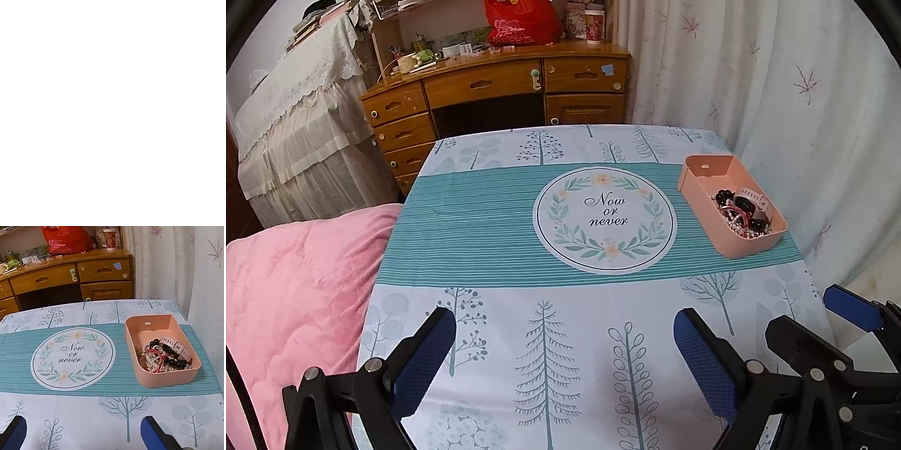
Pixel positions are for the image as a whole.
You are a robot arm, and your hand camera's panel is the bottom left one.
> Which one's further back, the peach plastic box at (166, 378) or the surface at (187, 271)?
Probably the surface at (187, 271).
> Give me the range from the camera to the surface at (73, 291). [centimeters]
It's roughly 116.4 centimeters from the lens.
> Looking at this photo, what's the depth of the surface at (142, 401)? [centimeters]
27.9 centimeters from the camera.
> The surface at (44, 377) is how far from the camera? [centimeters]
The depth is 32.6 centimeters.
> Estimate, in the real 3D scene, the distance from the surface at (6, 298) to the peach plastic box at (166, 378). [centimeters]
Straight line: 123.7 centimeters.
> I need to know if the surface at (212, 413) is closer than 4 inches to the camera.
no
